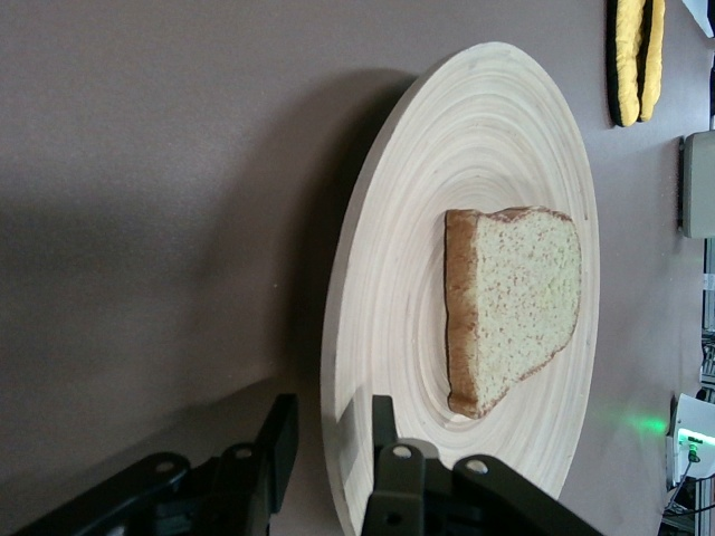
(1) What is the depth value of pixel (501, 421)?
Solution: Close to 29.8 centimetres.
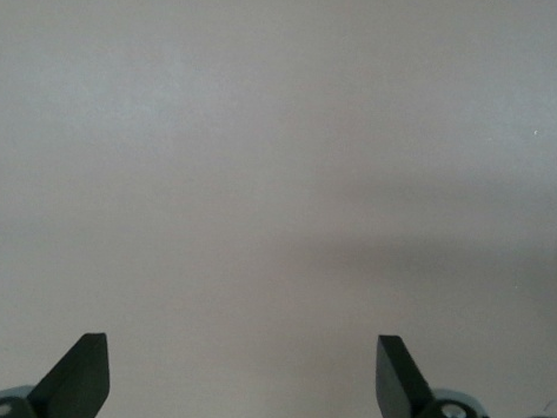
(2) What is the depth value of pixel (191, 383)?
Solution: Close to 64.9 centimetres.
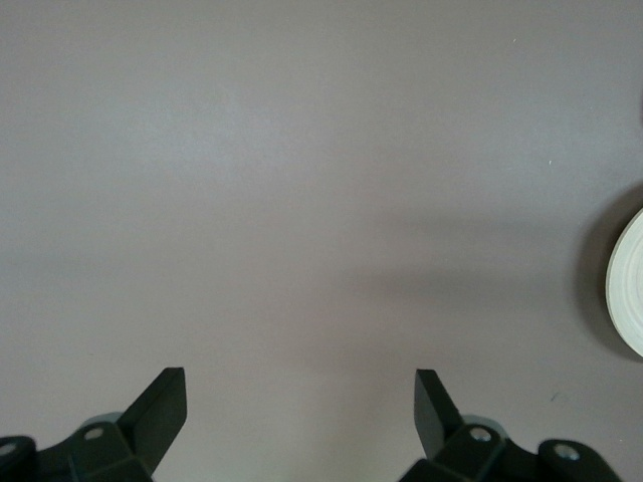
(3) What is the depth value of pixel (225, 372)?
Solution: Close to 63.8 centimetres.
